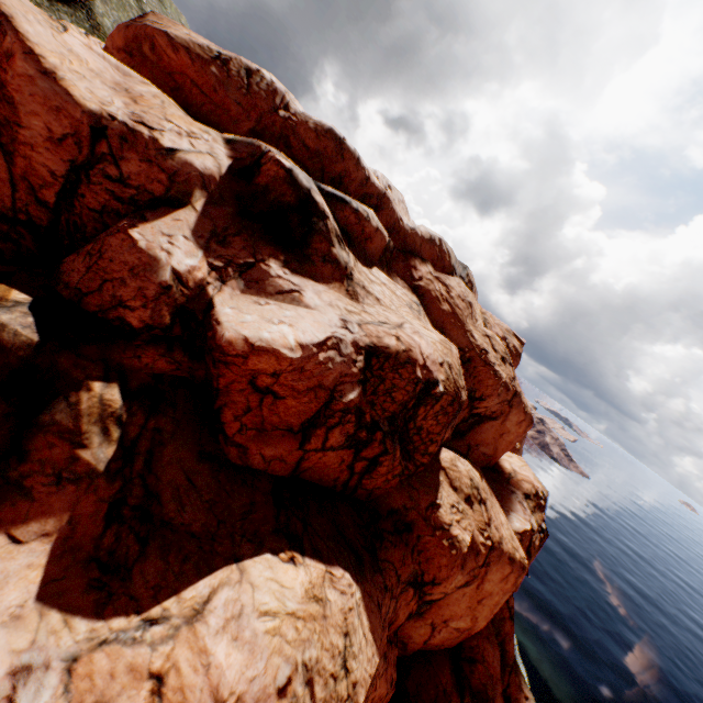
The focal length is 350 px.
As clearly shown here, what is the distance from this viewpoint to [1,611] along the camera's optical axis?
8992 mm

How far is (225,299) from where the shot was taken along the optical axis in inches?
642

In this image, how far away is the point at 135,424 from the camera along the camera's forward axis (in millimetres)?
13109

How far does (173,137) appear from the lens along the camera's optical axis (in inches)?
688

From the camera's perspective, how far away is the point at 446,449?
26422 mm

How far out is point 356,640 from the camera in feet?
41.8

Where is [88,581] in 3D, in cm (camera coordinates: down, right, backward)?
(669, -765, -1022)

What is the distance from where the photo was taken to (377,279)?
2486cm

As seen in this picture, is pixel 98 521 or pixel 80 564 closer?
pixel 80 564

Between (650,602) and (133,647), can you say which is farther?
(650,602)

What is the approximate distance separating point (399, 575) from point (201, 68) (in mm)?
32984

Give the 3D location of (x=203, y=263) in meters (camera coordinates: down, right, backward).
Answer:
(-4.10, -6.84, -16.28)

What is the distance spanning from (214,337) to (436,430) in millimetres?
13298

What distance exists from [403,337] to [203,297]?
10.4 meters

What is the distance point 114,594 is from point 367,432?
422 inches

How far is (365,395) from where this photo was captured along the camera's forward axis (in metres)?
17.3

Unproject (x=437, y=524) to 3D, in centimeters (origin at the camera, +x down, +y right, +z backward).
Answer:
(1031, 514, -2095)

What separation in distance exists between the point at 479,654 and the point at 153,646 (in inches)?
1154

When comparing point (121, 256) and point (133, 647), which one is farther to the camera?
point (121, 256)

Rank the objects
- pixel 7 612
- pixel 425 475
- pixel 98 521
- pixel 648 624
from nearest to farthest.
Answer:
pixel 7 612
pixel 98 521
pixel 425 475
pixel 648 624

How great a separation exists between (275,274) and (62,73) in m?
11.7

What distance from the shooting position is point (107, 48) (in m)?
23.9

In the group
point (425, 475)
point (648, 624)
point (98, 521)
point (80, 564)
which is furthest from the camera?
point (648, 624)
